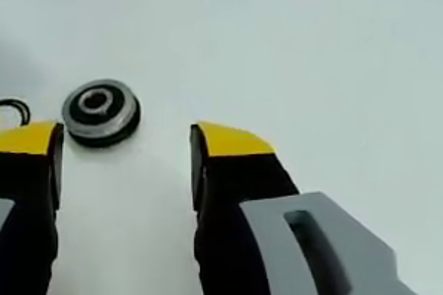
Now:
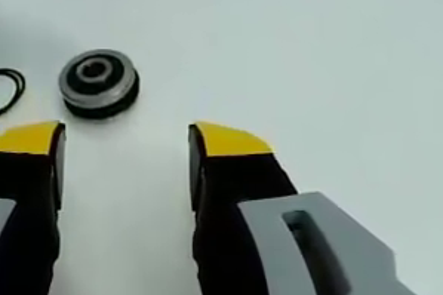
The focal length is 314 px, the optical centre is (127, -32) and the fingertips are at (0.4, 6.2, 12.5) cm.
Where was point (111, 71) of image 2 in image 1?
[112, 102]
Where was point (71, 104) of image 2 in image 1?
[75, 134]
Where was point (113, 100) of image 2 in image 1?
[115, 129]
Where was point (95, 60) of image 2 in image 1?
[96, 90]
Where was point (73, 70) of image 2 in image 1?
[75, 101]
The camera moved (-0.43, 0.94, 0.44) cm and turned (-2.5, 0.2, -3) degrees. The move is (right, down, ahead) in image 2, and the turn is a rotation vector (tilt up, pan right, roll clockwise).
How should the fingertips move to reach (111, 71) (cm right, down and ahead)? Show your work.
Match in image 1: (112, 102)
Lens distortion: too large to triangulate
Estimated depth ≈ 15.9 cm
Right of the camera ≈ -0.8 cm
Down from the camera ≈ 5.4 cm
Offset = (right, down, depth) − fingertips = (-0.8, 5.4, 15.9) − (0.4, 6.2, 12.5) = (-1.2, -0.8, 3.4) cm
Between the fingers? no
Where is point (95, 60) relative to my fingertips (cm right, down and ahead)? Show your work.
Match in image 1: (96, 90)
Lens distortion: too large to triangulate
Estimated depth ≈ 16.9 cm
Right of the camera ≈ -1.7 cm
Down from the camera ≈ 5.1 cm
Offset = (right, down, depth) − fingertips = (-1.7, 5.1, 16.9) − (0.4, 6.2, 12.5) = (-2.1, -1.1, 4.4) cm
Between the fingers? no
